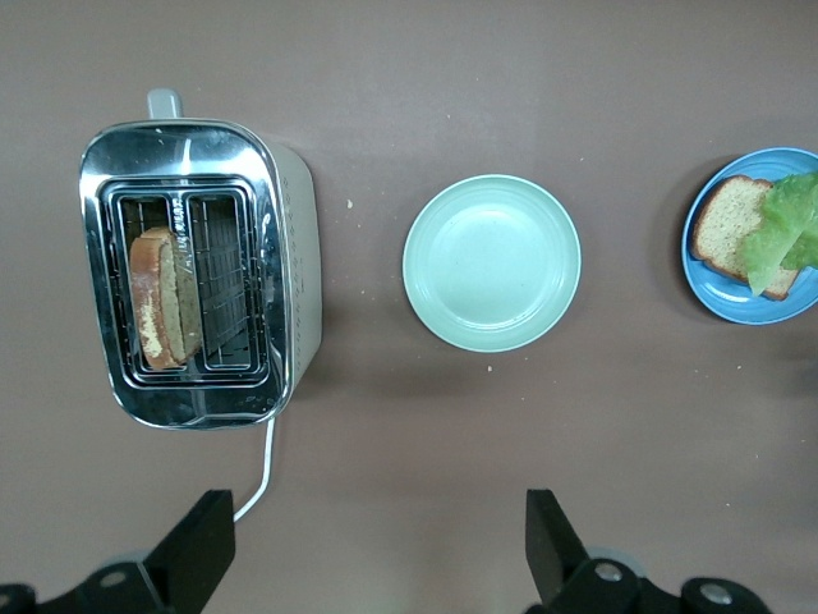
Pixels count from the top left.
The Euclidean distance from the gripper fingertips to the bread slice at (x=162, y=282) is 10.4 inches.
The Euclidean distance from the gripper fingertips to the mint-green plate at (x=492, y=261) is 17.1 inches.
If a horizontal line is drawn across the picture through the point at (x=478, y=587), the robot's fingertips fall above it.
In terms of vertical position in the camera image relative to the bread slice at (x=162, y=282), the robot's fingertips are further down.
